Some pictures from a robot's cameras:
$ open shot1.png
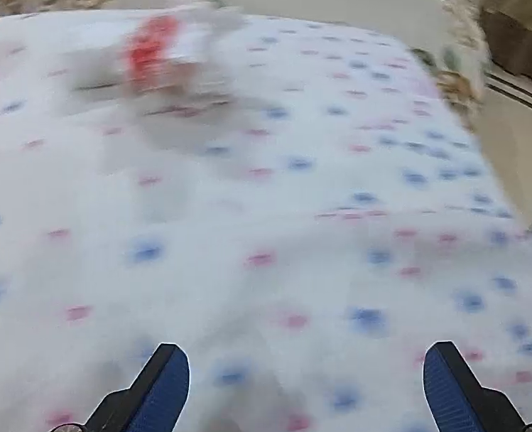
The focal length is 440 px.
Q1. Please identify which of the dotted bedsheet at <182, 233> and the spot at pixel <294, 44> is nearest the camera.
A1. The dotted bedsheet at <182, 233>.

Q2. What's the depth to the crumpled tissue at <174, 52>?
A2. 194 millimetres.

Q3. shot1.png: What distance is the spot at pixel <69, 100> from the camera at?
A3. 250 millimetres.

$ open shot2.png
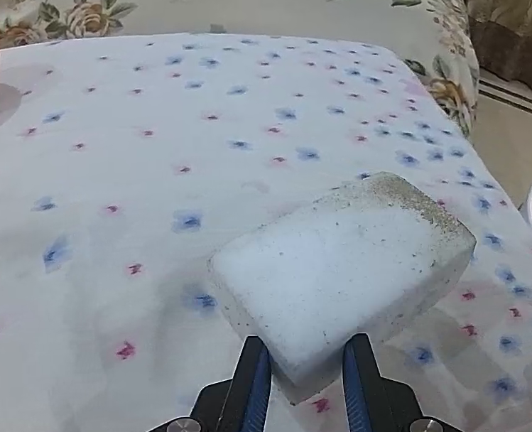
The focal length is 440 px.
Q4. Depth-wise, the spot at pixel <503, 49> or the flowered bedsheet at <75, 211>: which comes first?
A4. The flowered bedsheet at <75, 211>.

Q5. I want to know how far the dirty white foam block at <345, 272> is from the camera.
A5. 126 millimetres.

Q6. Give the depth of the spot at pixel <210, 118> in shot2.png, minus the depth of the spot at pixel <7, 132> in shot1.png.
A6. 69 millimetres.

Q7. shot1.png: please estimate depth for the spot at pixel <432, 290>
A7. 182 millimetres.

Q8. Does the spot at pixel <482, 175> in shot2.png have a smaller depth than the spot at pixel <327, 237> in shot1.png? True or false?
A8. False.

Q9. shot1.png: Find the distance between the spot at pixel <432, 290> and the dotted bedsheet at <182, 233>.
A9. 113 millimetres.

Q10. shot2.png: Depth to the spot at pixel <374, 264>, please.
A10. 127 millimetres.

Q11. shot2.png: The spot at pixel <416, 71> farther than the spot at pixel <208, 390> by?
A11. 697 millimetres.

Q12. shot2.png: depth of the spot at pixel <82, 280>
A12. 184 millimetres.

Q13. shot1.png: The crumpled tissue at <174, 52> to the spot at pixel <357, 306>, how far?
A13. 141 millimetres.

